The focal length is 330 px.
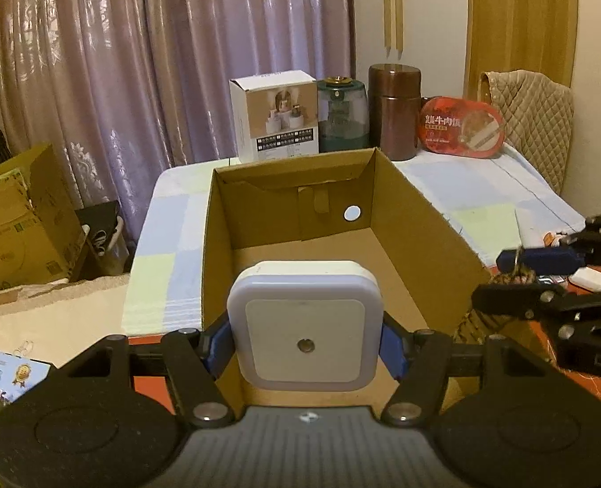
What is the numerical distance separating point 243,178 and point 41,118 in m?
1.469

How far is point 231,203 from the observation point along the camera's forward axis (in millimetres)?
411

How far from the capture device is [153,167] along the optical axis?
147.3cm

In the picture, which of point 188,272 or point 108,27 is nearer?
point 188,272

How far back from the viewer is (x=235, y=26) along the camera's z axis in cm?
116.1

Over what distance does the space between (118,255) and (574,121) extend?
1907 millimetres

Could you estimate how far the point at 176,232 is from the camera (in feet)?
1.638

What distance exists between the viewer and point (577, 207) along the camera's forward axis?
0.851m

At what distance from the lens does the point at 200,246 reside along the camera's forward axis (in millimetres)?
471

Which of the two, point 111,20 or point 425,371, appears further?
point 111,20

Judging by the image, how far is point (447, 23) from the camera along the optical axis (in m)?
0.665

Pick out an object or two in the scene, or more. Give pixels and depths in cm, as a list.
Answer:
- brown canister (394,112): 60.0 cm
- white square night light (306,322): 12.1 cm
- white carton (274,120): 53.9 cm
- open cardboard box (299,229): 45.4 cm
- green jar (342,116): 58.5 cm

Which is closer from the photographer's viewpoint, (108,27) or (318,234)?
(318,234)

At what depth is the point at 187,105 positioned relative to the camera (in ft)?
4.256

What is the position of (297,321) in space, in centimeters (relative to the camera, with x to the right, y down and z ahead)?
(-0.1, 2.9, 12.2)

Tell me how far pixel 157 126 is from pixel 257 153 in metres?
1.033

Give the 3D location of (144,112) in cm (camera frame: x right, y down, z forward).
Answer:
(-71.5, -59.6, 130.2)

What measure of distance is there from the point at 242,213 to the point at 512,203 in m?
0.473
